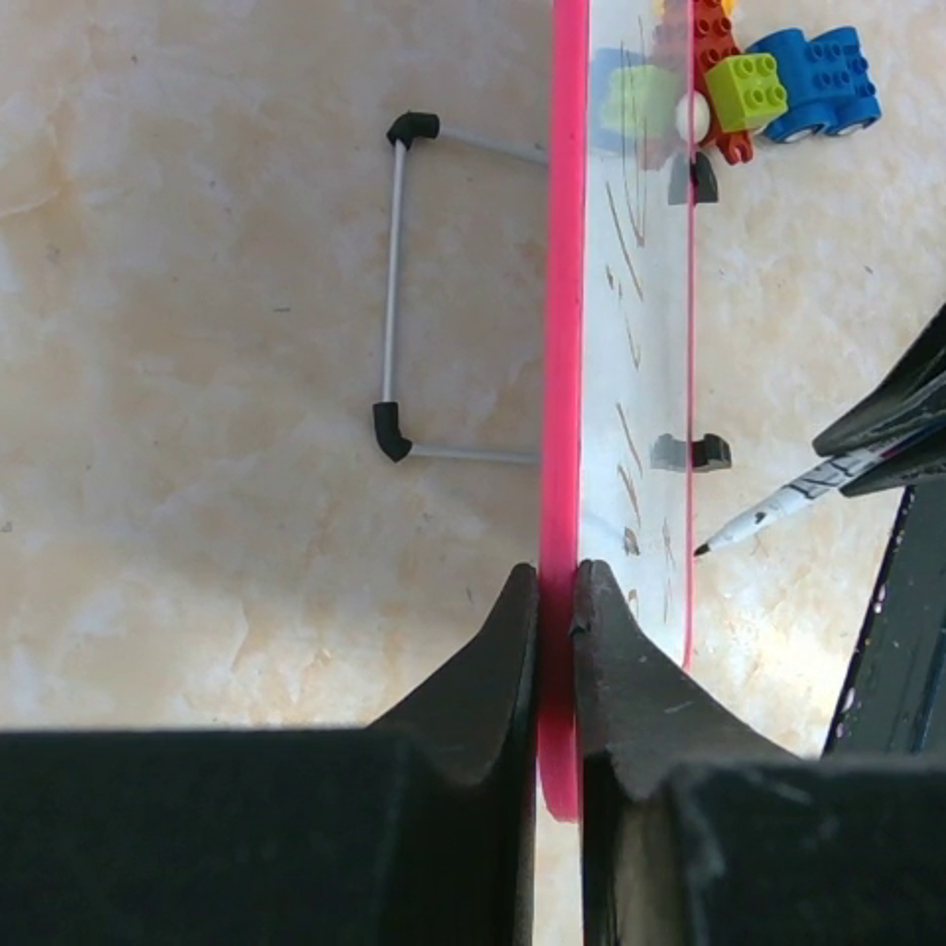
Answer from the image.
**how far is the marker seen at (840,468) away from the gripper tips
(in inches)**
6.5 inches.

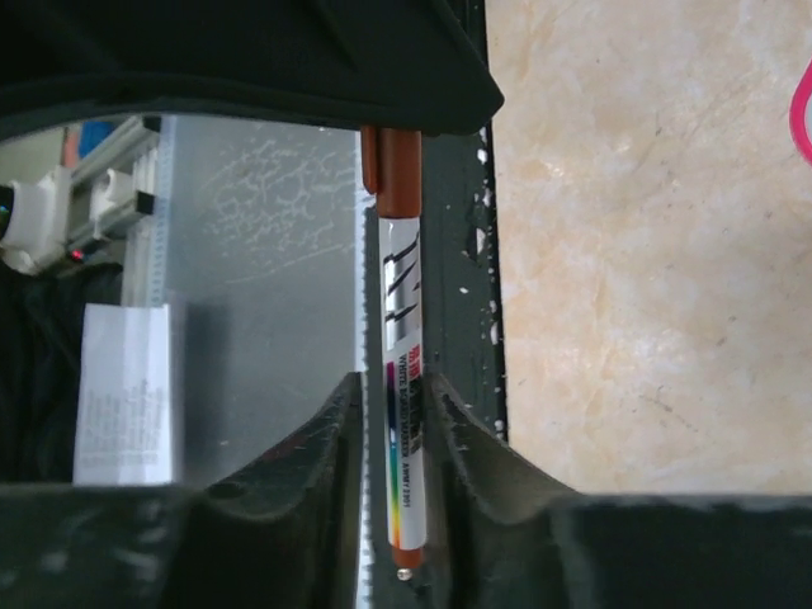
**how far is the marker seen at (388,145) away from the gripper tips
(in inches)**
2.5 inches.

